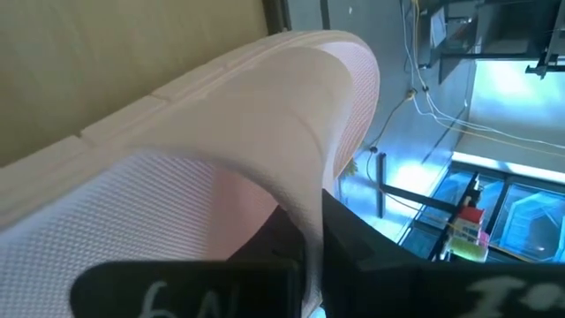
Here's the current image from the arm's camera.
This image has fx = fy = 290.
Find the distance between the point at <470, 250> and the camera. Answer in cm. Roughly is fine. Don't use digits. one hundred eighty-three centimetres
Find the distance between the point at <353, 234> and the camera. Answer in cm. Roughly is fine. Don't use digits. seven centimetres
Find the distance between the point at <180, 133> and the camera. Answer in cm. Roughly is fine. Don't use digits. nine centimetres
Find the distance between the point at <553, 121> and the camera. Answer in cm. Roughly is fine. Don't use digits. three hundred seventy-one centimetres
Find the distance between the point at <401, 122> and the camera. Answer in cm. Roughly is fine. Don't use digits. two hundred seventy-nine centimetres
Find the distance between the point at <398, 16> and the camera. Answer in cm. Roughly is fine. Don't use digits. two hundred twenty-seven centimetres
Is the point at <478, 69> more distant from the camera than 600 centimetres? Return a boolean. false
